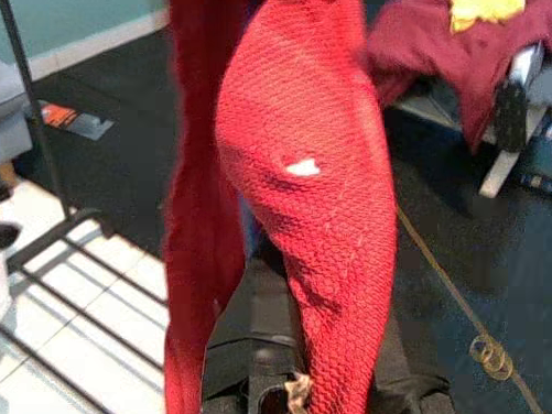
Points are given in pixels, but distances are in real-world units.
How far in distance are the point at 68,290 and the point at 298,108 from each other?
3.376 feet

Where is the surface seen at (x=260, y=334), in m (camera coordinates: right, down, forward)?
(-0.002, 0.018, 0.062)

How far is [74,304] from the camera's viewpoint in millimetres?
886

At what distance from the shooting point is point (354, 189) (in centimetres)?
7.0

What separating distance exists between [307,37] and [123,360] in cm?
92.1

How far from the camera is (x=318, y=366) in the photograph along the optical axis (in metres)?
0.06

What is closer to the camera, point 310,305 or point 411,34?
point 310,305

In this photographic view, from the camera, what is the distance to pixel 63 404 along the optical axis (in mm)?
810

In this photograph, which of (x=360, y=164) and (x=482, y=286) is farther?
(x=482, y=286)

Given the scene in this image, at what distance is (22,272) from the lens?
875mm

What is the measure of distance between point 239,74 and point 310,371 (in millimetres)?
47

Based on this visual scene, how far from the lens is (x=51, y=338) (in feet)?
2.94

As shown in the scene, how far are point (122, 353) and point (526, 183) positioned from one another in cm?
122.9

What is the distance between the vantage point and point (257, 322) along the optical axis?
0.06 meters

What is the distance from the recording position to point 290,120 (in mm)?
71

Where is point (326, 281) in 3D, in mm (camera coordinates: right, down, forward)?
(7, 11, 65)

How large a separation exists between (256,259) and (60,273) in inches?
41.49

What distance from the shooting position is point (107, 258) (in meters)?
1.04

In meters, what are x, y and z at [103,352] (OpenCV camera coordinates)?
(-0.346, 0.292, 0.887)

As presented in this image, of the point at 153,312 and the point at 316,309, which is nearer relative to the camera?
the point at 316,309
